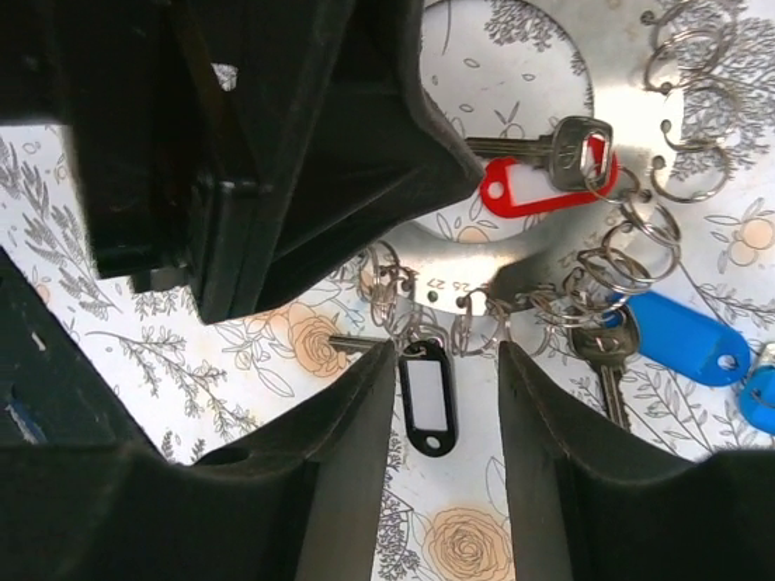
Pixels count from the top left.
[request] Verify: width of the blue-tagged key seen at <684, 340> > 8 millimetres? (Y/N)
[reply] Y
